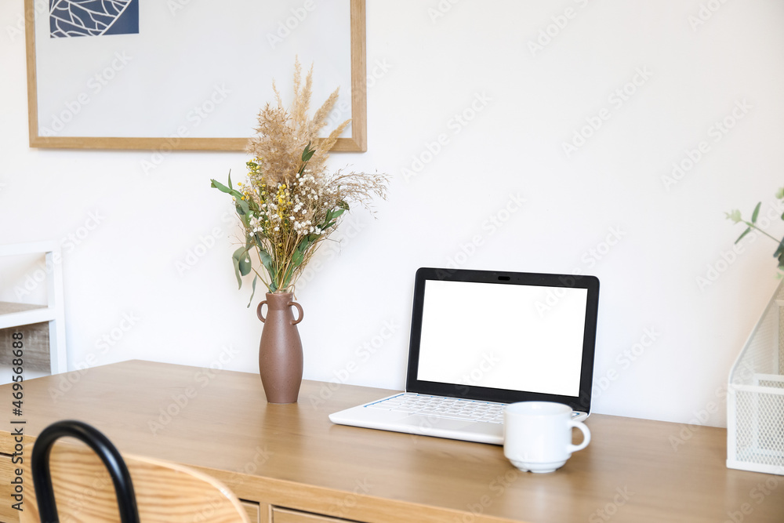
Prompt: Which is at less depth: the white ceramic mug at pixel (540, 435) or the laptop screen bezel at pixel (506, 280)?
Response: The white ceramic mug

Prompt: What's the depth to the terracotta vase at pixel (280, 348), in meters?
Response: Approx. 1.730 m

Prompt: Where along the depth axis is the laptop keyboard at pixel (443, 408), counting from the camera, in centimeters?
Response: Approx. 165.7 cm

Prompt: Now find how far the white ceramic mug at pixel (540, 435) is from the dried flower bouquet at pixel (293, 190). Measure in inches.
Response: Approx. 21.8 in

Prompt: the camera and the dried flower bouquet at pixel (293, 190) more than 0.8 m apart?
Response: Yes

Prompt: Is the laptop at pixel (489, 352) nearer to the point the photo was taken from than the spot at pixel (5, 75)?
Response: Yes

